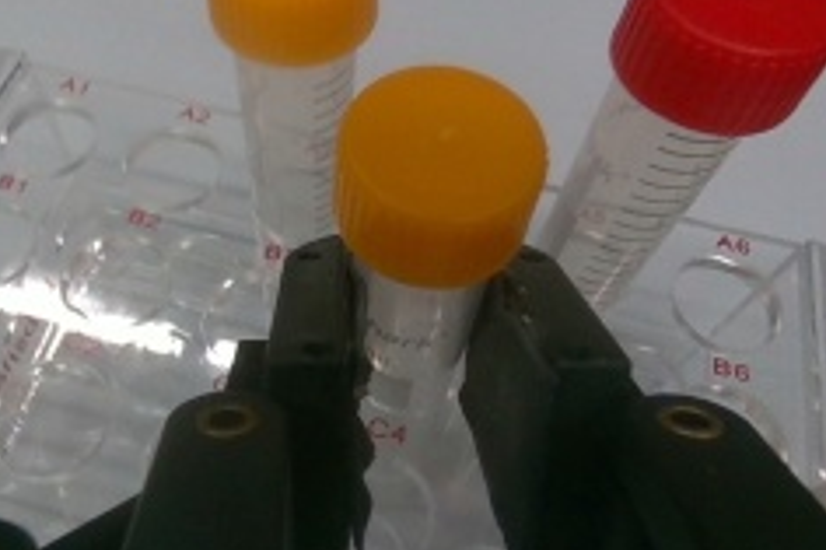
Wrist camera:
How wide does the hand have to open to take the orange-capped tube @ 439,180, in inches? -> 0.6in.
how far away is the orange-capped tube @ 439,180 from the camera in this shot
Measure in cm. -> 5.9cm.
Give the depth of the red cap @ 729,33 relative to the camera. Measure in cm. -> 7.3cm.
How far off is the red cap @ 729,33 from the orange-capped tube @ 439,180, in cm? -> 3.6cm.
